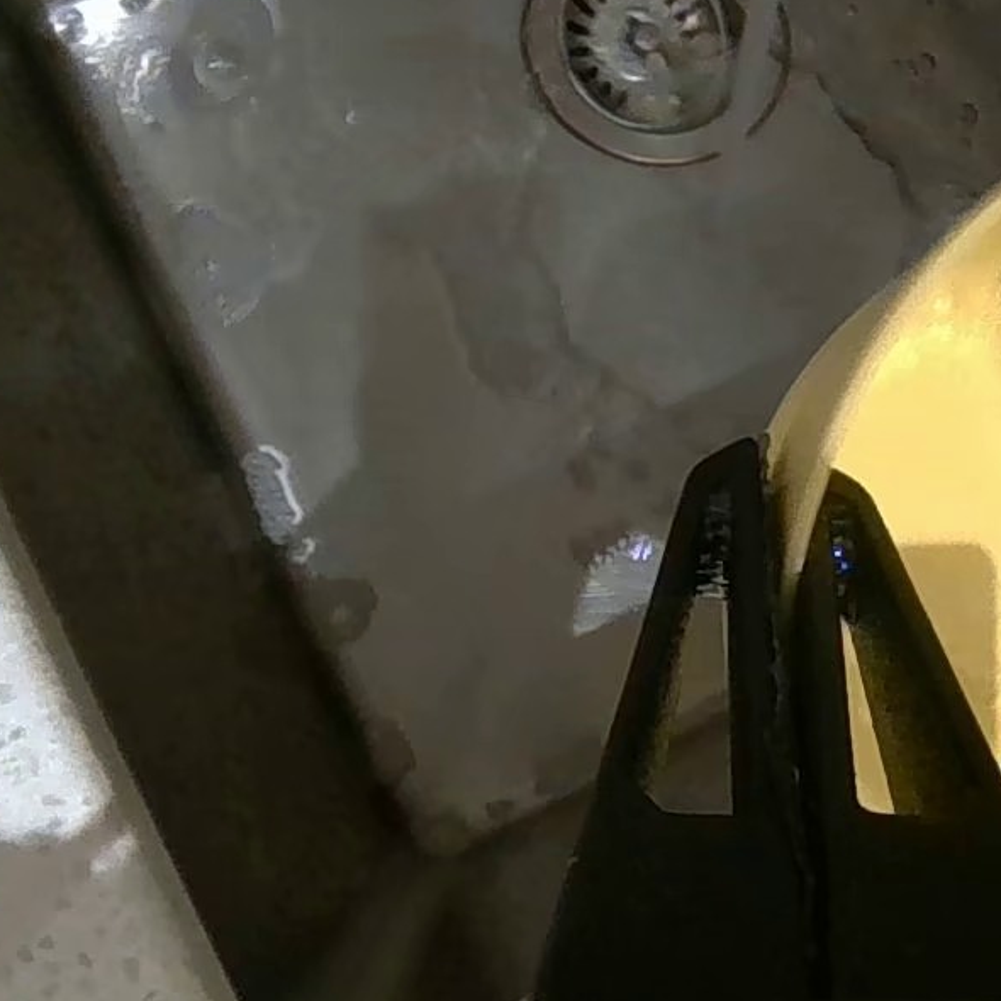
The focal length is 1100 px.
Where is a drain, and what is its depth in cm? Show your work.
Location: (628, 27)
Edge pixels: (522, 20), (733, 55)
Apparent span = √((733 − 522)² + (55 − 20)²) = 214 px
Real span ≈ 9.4 cm
Distance = focal length × real span ÷ apparent span = 1100 × 9.4 ÷ 214 = 48.3 cm
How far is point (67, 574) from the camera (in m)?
0.23
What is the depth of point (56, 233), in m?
0.36
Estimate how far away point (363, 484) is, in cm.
44.1
